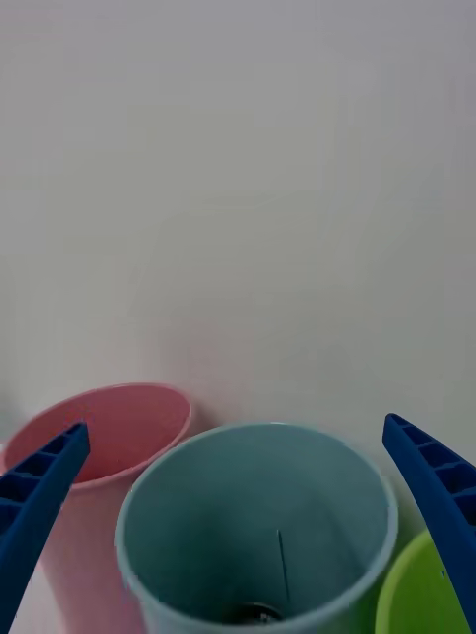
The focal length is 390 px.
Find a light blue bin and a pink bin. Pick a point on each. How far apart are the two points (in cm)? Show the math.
Light blue bin: at (203, 531), depth ≈ 31.1 cm
Pink bin: at (79, 556), depth ≈ 29.7 cm
Gap in the image plane ≈ 9.5 cm
Depth gap = 31.1 − 29.7 = 1.4 cm
Total distance = √(gap in the image plane² + depth gap²) = √(9.5² + 1.4²) = 9.6 cm
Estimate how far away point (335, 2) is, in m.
0.221
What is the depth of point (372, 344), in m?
0.266
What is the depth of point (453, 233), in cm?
21.5
